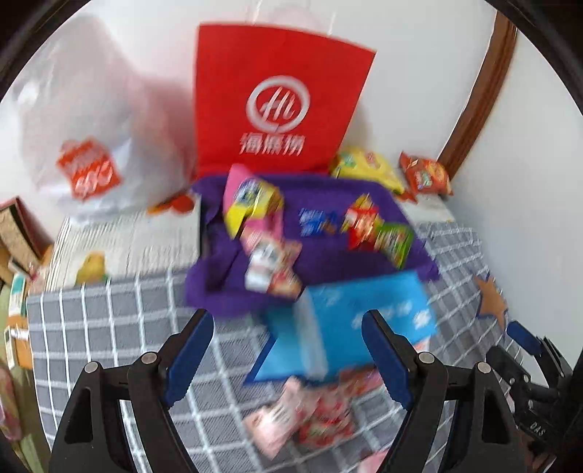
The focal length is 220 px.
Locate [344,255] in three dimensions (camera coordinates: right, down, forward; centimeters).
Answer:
(8.2, 0.4, 31.3)

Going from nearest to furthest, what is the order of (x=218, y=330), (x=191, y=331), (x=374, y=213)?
1. (x=191, y=331)
2. (x=218, y=330)
3. (x=374, y=213)

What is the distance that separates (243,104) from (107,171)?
7.81 inches

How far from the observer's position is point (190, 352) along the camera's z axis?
0.08 m

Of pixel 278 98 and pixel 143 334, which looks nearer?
pixel 143 334

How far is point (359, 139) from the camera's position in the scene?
45.8 centimetres

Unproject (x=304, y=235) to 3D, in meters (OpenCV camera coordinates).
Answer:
(0.024, -0.025, 0.320)

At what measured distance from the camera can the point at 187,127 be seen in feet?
1.06

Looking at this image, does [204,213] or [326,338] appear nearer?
[326,338]

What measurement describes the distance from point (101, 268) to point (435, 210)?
2.249 ft

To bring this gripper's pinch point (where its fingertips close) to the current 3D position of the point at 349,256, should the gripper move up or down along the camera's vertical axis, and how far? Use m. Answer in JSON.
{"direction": "up", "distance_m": 0.029}

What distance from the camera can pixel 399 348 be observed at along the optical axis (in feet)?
0.24

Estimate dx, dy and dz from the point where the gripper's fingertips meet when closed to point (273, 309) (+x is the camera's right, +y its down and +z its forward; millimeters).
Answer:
(-15, 30, 122)

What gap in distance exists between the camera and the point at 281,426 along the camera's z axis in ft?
0.53

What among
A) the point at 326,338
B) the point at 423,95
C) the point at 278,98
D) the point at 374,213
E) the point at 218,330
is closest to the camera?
the point at 326,338

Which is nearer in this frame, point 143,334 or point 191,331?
point 191,331

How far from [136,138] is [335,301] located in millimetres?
292

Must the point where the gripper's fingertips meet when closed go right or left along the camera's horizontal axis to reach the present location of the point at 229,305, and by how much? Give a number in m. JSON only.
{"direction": "left", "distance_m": 0.057}

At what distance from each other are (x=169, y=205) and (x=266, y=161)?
169 millimetres

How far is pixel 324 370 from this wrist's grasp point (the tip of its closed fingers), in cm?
8.9

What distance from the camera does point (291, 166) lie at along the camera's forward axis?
34.6cm

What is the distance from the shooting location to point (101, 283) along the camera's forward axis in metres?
0.21

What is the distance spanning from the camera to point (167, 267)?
0.26 m

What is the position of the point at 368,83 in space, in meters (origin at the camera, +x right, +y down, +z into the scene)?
(0.167, -0.349, 0.341)

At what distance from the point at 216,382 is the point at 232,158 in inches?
11.80

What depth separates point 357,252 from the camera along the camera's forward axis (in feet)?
1.05
